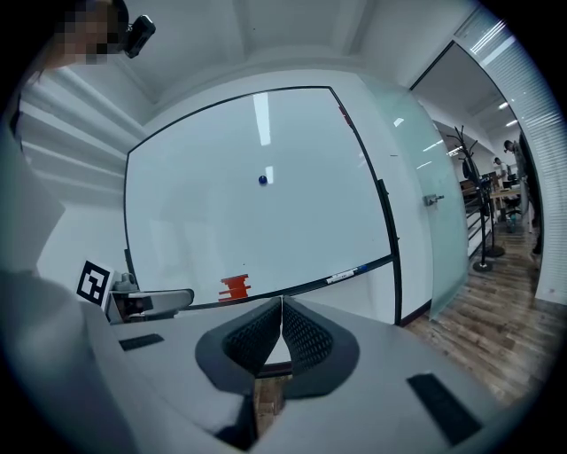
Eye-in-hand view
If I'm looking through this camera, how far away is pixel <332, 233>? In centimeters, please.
46.2cm from the camera.

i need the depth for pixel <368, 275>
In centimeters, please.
Its depth is about 76.4cm.

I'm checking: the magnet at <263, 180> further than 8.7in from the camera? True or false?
True

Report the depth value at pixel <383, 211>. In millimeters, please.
Estimated at 472mm.

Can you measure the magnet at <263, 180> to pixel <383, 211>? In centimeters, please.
Close to 48.6cm.

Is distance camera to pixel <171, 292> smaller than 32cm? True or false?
True

